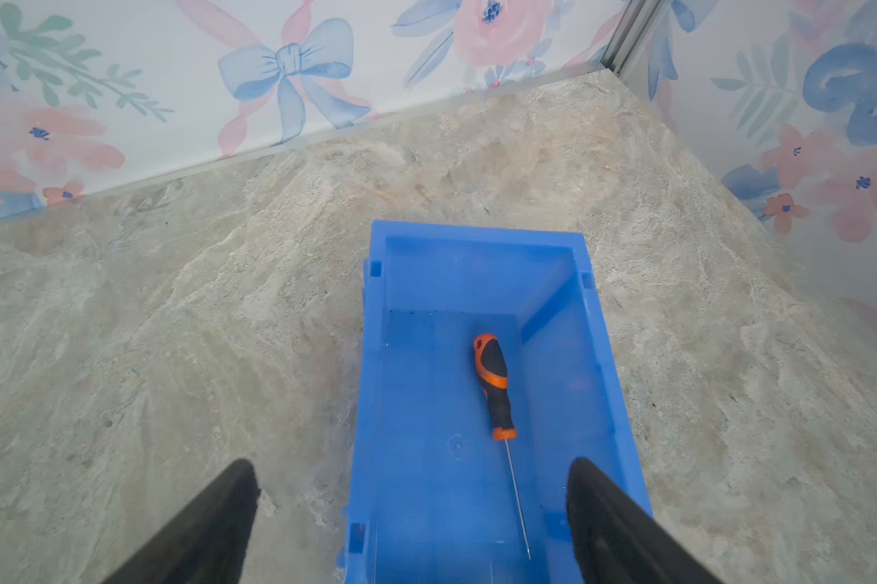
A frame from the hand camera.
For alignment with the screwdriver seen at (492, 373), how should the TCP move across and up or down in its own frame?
Right by 7.0 centimetres / down by 11.9 centimetres.
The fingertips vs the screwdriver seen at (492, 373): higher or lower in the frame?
Lower.
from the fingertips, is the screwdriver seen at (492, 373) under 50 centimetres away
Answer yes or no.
Yes.
